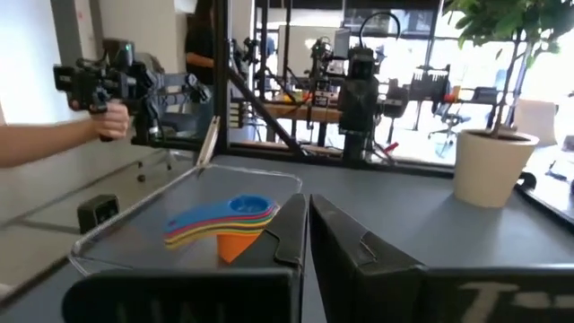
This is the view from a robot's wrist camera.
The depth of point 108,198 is 17.7 inches.
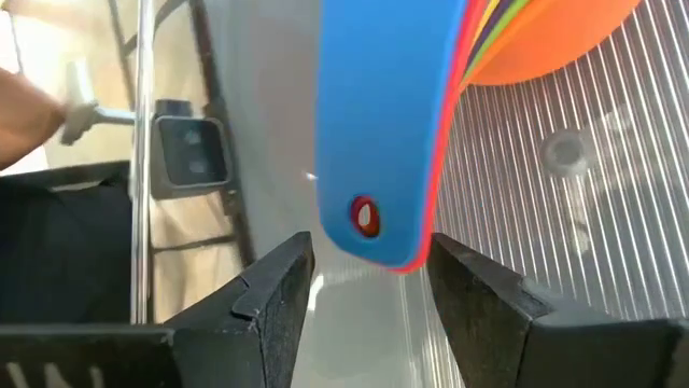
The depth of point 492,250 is 6.1 inches.
